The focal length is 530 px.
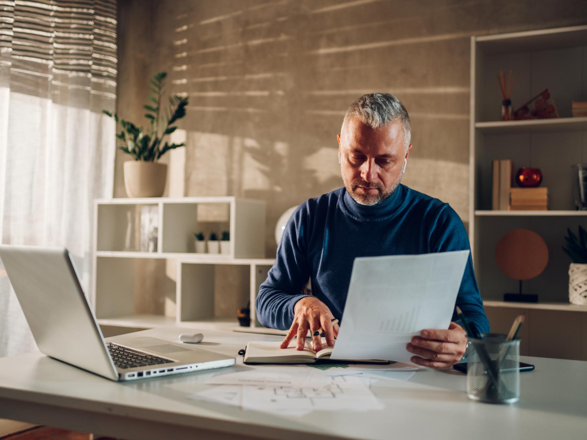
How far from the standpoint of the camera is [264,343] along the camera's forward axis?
142 cm

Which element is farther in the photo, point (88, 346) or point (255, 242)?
point (255, 242)

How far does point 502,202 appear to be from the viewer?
8.17ft

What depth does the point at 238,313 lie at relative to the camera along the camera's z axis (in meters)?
2.94

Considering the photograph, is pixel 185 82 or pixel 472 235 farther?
pixel 185 82

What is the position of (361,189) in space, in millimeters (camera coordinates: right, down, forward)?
(214, -97, 1656)

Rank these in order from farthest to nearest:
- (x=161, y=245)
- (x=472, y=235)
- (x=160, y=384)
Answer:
(x=161, y=245) > (x=472, y=235) > (x=160, y=384)

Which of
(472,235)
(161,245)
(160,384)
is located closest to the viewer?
(160,384)

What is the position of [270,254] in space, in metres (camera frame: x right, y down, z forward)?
(-0.14, 0.21, 3.19)

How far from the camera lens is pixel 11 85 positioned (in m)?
2.79

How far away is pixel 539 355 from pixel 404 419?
6.80 ft

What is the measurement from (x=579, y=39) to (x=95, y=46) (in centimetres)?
272

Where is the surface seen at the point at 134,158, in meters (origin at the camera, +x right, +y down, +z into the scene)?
(-0.94, -0.36, 3.11)

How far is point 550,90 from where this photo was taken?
8.57 ft

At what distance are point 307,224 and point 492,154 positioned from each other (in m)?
1.38

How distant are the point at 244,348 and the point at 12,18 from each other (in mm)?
2306

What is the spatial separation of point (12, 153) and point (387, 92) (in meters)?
2.04

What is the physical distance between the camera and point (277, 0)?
3.26 meters

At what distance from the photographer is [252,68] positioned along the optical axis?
131 inches

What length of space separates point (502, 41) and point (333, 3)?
3.51ft

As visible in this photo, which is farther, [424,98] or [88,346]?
[424,98]

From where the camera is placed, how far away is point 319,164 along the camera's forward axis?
310 centimetres

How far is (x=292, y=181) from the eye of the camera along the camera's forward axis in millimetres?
3169
